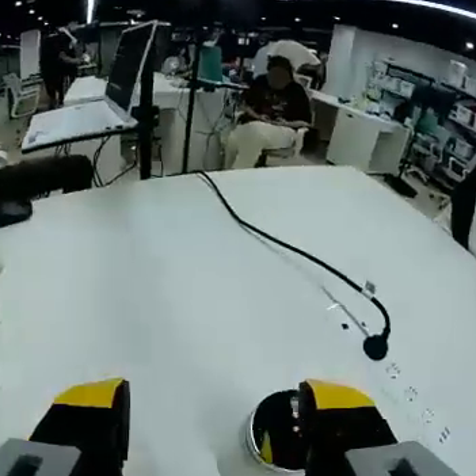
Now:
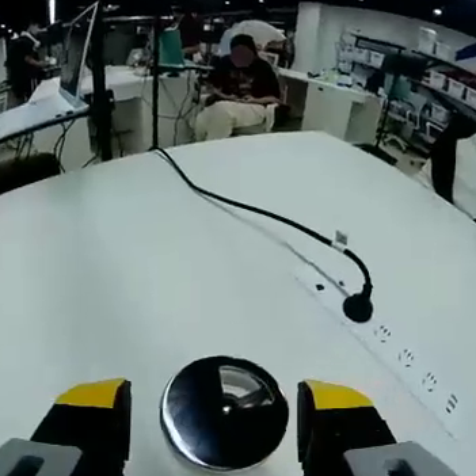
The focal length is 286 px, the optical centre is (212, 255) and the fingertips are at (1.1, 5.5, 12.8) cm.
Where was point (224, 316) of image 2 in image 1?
[261, 346]
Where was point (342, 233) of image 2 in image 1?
[371, 283]
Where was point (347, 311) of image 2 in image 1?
[366, 349]
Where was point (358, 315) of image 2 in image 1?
[375, 353]
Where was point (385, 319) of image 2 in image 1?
[397, 358]
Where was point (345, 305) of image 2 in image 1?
[364, 344]
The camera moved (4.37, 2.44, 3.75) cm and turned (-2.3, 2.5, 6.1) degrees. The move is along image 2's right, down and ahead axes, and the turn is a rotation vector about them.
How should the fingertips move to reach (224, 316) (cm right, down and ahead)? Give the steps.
In image 1: (261, 346)
Lens distortion: too large to triangulate
Depth ≈ 28.8 cm
Right of the camera = (x − centre x) × depth / focal length = (224 − 212) × 28.8 / 286 = 1.2 cm
Down from the camera = (y − centre y) × depth / focal length = (316 − 255) × 28.8 / 286 = 6.1 cm
From the fingertips = (right, down, depth) − fingertips = (1.2, 6.1, 28.8) − (1.1, 5.5, 12.8) = (0.1, 0.6, 16.0) cm
Between the fingers? no
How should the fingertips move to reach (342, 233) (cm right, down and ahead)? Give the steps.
In image 1: (371, 283)
Lens distortion: too large to triangulate
Depth ≈ 28.7 cm
Right of the camera ≈ 14.0 cm
Down from the camera ≈ -2.4 cm
From the fingertips = (right, down, depth) − fingertips = (14.0, -2.4, 28.7) − (1.1, 5.5, 12.8) = (12.9, -7.9, 15.9) cm
Between the fingers? no
